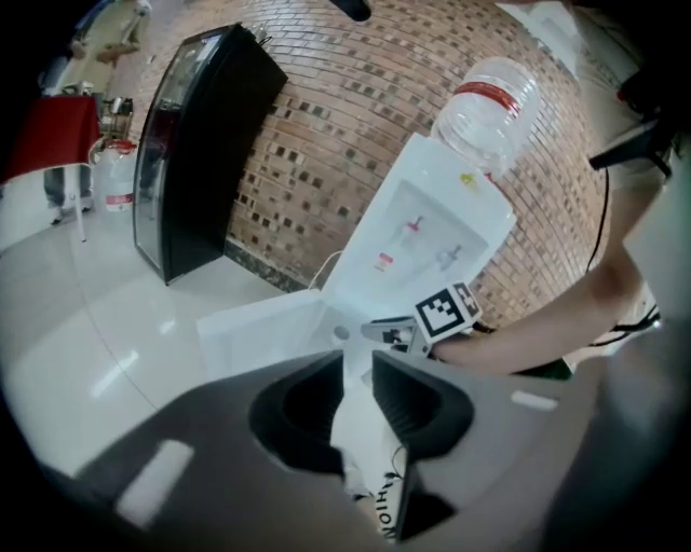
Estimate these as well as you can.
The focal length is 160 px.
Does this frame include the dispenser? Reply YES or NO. YES.
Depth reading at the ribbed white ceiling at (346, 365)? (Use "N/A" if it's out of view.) N/A
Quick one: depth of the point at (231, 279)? About 0.764 metres.
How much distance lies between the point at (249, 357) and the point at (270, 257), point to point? About 0.616 metres.
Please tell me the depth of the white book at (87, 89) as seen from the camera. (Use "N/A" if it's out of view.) N/A
